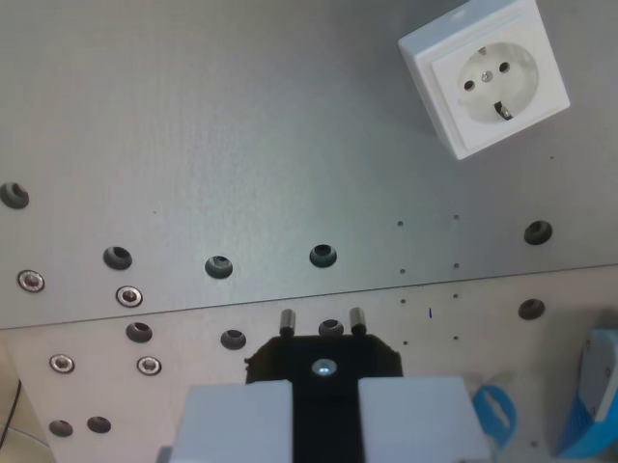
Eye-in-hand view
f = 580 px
**For this image, is point [441, 367] less than 26 cm away from the camera?**
no

**Camera distance of point [587, 266]? Tell me briefly.**
40 cm.

**Range to point [428, 25]? Answer in a sentence.**
The depth is 32 cm.

**For this image, is point [117, 324] less than 20 cm away from the camera?**
no

**Compared with point [372, 266], is point [481, 28] closer to the camera?**
yes

**Please verify whether the lens is less than 30 cm from point [450, 328].**
no

**What is the direct line distance between point [481, 28] and point [587, 266]? Tell me briefly.**
About 20 cm.

